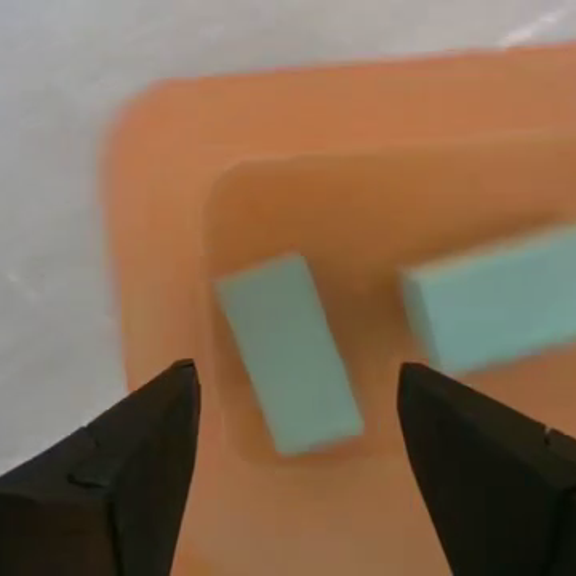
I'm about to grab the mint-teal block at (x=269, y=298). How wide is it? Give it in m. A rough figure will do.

roughly 0.03 m

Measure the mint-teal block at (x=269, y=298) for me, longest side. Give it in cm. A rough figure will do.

roughly 6 cm

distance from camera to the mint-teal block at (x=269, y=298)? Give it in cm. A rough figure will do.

roughly 16 cm

